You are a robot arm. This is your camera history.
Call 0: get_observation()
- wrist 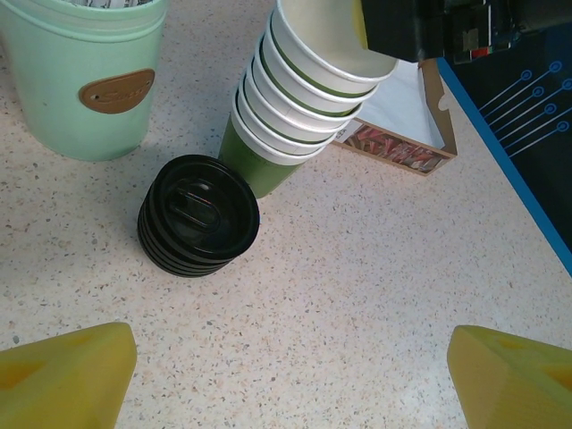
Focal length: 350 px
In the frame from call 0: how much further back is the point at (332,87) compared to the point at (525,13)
53 mm

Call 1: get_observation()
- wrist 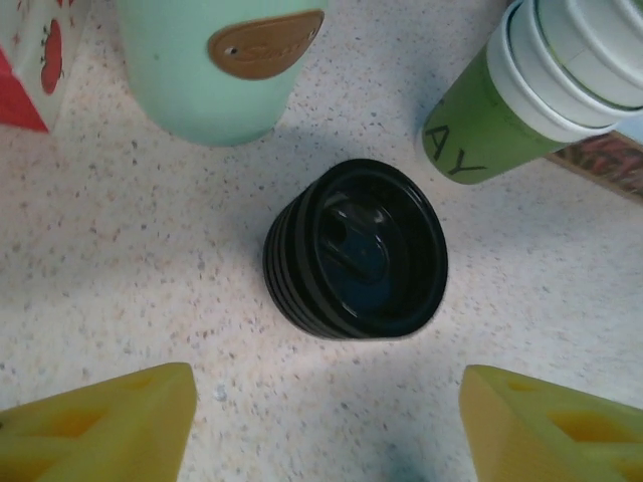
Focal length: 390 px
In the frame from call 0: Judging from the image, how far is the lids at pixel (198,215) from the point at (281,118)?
105 mm

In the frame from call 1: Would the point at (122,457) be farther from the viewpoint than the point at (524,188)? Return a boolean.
false

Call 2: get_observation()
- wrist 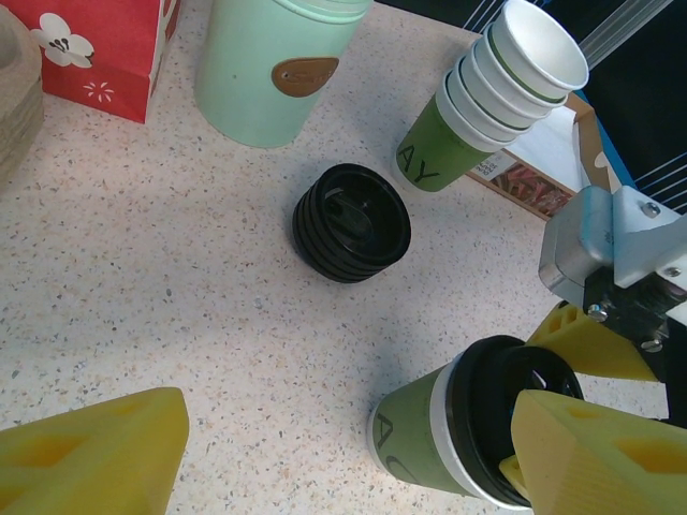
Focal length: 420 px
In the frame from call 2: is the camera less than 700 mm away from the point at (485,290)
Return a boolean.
true

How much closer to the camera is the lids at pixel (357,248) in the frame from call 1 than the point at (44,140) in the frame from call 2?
92 mm

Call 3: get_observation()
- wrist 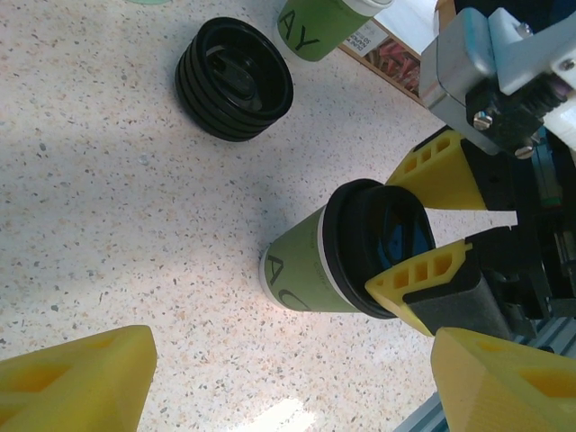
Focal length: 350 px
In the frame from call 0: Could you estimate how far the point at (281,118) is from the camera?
241 mm

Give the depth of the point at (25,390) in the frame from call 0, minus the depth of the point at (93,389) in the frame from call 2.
-187 mm

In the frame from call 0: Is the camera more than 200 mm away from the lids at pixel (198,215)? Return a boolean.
true

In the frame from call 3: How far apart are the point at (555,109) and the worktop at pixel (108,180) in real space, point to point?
251 mm

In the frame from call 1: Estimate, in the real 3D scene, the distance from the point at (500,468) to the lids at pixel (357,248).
138 mm

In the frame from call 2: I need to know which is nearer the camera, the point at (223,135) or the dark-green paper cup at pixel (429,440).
the dark-green paper cup at pixel (429,440)

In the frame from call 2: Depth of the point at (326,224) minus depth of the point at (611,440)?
235 mm

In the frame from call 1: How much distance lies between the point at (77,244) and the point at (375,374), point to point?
186 mm

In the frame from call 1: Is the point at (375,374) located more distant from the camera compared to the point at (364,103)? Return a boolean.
false

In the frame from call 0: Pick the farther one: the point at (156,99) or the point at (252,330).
the point at (156,99)

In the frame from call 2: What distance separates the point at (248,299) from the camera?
314 mm

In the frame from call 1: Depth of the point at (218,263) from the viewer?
230 mm

